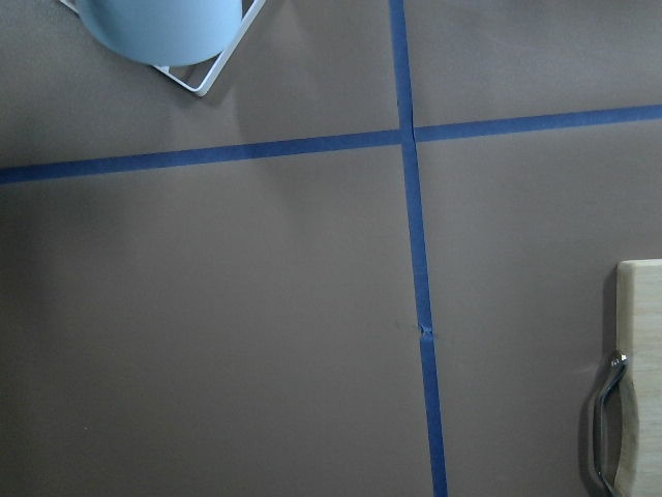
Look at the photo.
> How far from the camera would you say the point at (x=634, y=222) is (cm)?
33.1 centimeters
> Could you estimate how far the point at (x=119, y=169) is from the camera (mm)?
316 millimeters
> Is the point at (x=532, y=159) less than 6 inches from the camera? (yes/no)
no
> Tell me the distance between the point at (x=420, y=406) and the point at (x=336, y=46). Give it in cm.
25.0 centimeters
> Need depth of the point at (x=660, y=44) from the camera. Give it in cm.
32.4 centimeters
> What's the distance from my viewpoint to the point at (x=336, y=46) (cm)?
31.5 centimeters
